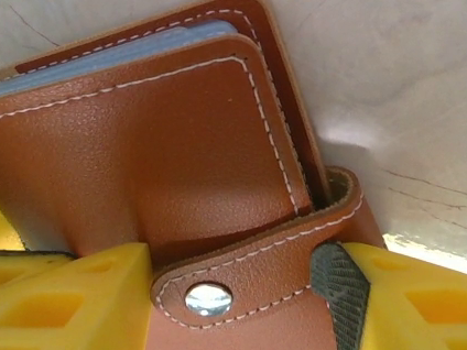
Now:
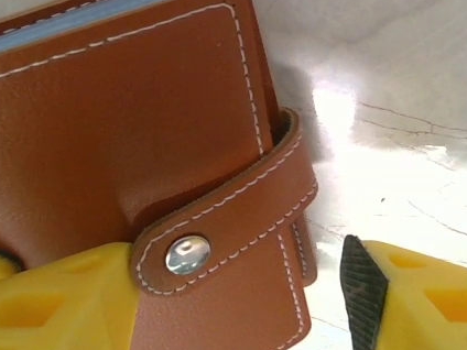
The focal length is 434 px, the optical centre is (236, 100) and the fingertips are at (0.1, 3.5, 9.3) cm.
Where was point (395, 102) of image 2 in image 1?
[430, 172]
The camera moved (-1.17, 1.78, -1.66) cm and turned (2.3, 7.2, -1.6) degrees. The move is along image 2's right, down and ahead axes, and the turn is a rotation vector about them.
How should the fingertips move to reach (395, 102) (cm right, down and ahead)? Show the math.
Match in image 1: (430, 172)
Lens distortion: small
With the camera's turn undone = (430, 172) rotated by (-2.3, -7.2, 1.6) degrees = (367, 191)
Shift in y = 191 − 102 = 89 px
Pixels from centre = 191 − 100 = 91 px
Depth = (focal length × move down − pixels from centre × move ahead) ÷ shift = (434 × 1.78 − 91 × (-1.66)) ÷ 89 = (772.52 − (-151.06)) ÷ 89 = 923.58 ÷ 89 = 10.4 cm
Right of the camera = (x − centre x) × depth ÷ focal length = (395 − 236) × 10.4 ÷ 434 = 3.8 cm
Down from the camera = (y − centre y) × depth ÷ focal length = (102 − 100) × 10.4 ÷ 434 = 0.0 cm
Offset = (right, down, depth) − fingertips = (3.8, 0.0, 10.4) − (0.1, 3.5, 9.3) = (3.7, -3.5, 1.1) cm
Between the fingers? no
